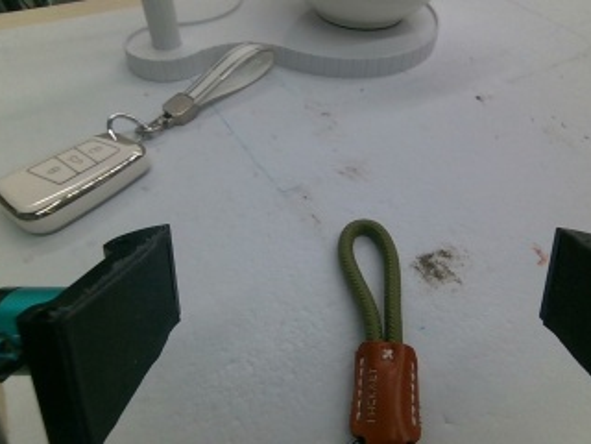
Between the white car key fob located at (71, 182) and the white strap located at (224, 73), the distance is 11.8 cm.
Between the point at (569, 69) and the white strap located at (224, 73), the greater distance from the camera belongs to the point at (569, 69).
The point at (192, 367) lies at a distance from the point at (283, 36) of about 24.5 cm.
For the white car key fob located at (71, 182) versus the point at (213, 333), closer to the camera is the point at (213, 333).
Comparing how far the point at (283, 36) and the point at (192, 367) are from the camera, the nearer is the point at (192, 367).
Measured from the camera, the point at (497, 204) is 21.4 cm away.
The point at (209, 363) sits 15.8 cm from the camera.
